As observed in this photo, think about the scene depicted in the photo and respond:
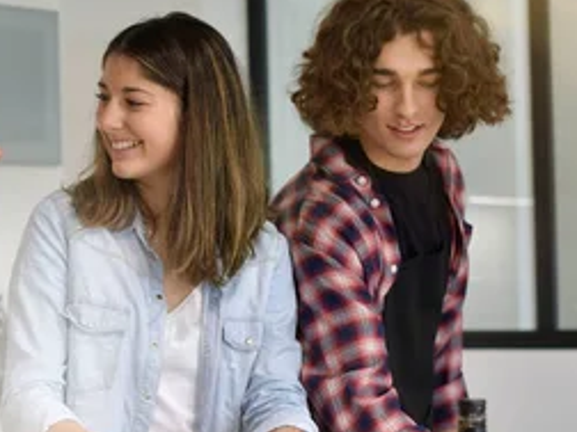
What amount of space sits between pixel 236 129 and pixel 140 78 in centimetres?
17

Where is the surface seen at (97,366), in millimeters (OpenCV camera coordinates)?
(-281, 223, 2670)

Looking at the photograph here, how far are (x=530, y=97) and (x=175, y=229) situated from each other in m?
2.72

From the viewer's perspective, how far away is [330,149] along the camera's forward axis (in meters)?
2.89

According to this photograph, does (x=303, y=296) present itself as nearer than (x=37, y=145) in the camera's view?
Yes

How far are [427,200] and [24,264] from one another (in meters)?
0.67

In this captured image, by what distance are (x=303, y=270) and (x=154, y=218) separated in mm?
242

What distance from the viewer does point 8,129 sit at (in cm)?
462

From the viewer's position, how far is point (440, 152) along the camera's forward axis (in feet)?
9.98

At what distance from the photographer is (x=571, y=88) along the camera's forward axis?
525cm

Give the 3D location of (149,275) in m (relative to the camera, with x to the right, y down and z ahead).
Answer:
(-0.21, 0.09, 2.72)

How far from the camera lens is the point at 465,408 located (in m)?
1.88

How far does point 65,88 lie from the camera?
5.52 m

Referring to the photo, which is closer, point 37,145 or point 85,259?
point 85,259

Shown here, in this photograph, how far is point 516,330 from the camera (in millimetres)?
5314

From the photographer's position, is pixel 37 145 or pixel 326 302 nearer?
pixel 326 302

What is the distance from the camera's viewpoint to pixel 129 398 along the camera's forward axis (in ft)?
8.82

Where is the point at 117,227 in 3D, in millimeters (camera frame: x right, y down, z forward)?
(-254, 17, 2707)

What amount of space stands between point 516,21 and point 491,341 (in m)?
0.93

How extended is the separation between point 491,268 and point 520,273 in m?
0.09

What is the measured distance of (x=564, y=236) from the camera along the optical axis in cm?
527
